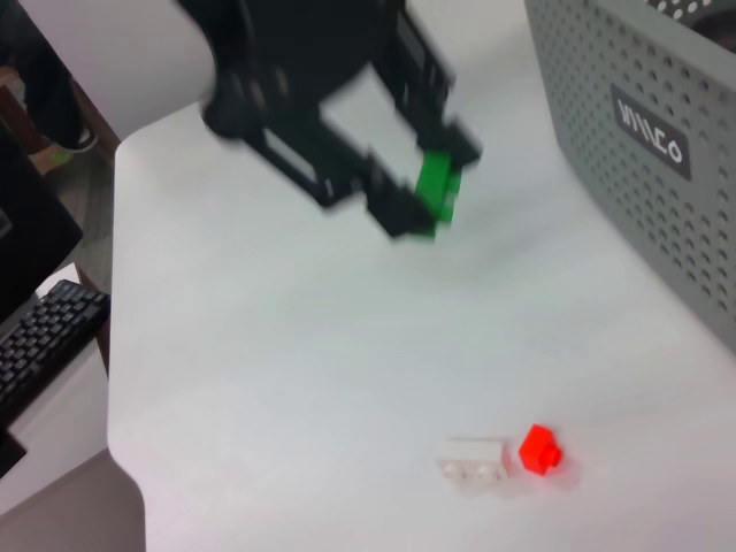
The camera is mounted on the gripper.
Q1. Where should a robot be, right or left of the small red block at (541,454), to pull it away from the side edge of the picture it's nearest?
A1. Left

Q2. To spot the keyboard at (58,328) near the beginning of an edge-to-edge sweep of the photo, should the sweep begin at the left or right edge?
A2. Left

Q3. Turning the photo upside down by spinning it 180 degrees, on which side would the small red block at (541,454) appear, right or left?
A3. Left

